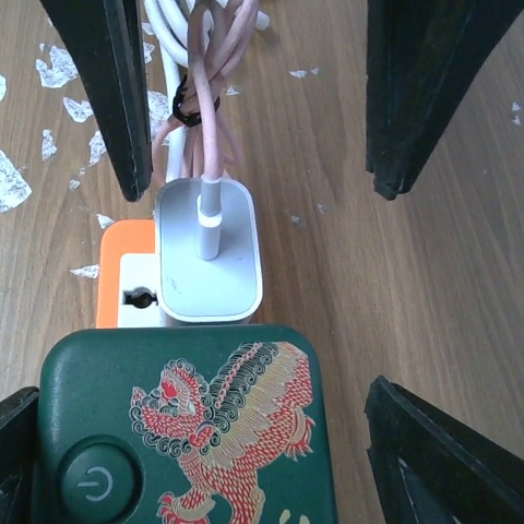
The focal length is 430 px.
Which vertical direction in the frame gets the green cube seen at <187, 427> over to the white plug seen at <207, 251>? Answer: Up.
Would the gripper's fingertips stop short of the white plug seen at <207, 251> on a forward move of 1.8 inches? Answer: No.
